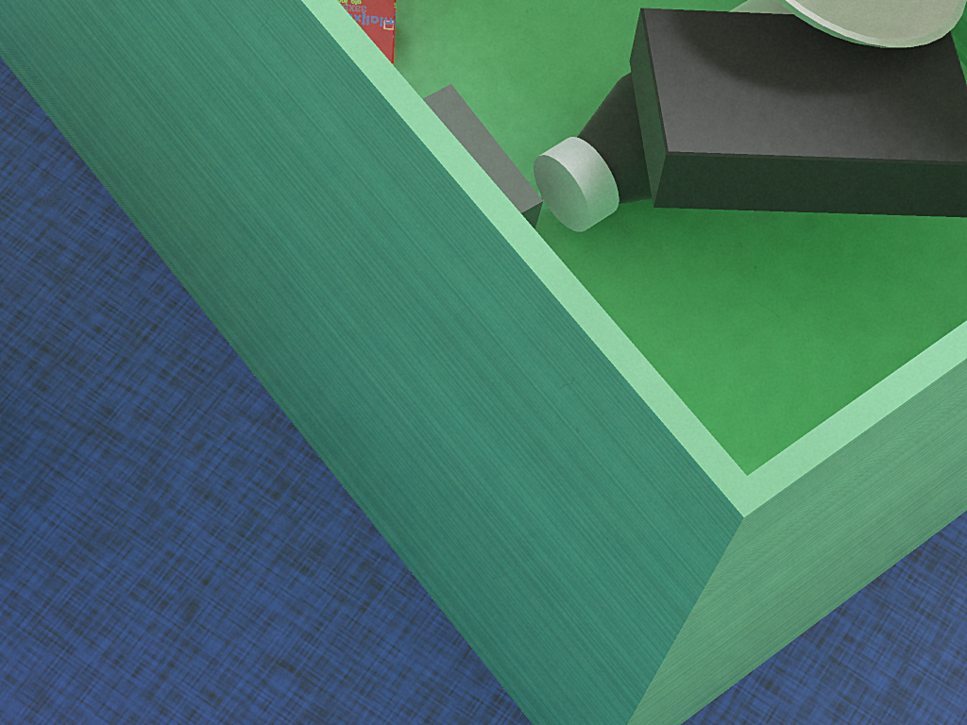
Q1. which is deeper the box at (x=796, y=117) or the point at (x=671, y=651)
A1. That would be the box at (x=796, y=117).

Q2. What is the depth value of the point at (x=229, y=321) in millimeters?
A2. Approximately 805 millimetres.

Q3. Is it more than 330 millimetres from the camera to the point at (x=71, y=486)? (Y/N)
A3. Y

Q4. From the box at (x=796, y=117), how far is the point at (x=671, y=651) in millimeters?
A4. Around 212 millimetres.

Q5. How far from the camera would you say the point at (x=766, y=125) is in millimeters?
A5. Roughly 781 millimetres from the viewpoint.

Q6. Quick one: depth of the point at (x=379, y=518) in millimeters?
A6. The point at (x=379, y=518) sits about 787 millimetres away.

